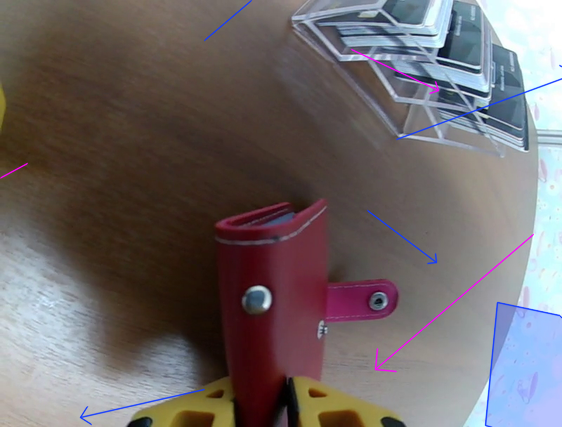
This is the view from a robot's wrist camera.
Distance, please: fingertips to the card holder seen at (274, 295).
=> 41 mm
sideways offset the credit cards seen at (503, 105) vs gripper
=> 125 mm to the right
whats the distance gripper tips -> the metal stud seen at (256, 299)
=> 42 mm
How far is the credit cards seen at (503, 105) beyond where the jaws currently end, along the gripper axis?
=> 76 mm
